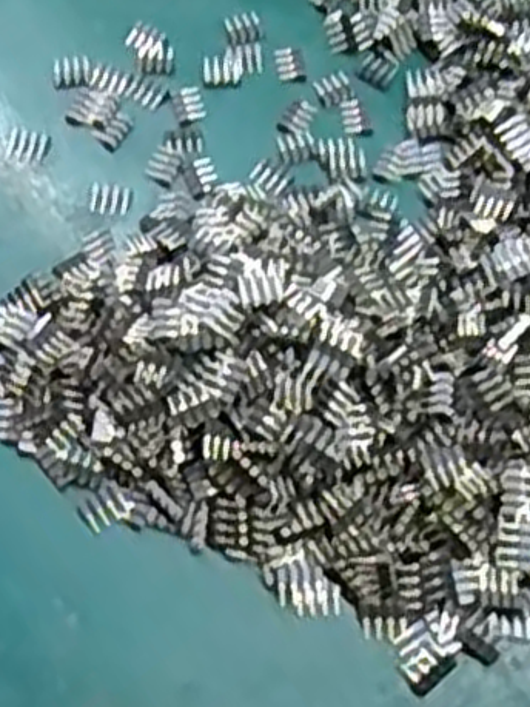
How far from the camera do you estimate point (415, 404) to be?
0.24 m

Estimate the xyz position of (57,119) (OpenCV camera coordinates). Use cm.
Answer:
(-5.3, -6.0, 27.2)

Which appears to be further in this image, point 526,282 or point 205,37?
point 205,37

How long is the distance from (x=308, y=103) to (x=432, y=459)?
100mm

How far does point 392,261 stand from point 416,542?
65 millimetres

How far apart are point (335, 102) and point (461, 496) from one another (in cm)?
10.7

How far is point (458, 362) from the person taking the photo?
244 mm

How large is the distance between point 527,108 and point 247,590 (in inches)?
5.27

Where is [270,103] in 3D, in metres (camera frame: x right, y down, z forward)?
(0.001, -0.065, 0.277)

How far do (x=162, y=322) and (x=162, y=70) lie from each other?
0.264 ft

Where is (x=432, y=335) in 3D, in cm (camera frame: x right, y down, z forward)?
(3.8, -0.4, 24.6)

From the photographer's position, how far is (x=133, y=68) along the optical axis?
0.28 metres

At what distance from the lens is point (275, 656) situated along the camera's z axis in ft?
0.76

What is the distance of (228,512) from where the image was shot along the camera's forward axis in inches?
9.28

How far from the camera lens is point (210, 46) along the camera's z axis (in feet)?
0.92

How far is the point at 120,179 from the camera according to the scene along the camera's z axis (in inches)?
10.52

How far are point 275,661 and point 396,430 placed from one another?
2.10 inches

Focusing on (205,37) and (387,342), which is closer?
(387,342)

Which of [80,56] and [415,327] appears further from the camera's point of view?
[80,56]

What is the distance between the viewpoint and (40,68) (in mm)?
276

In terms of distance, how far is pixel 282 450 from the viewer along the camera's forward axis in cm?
23.2
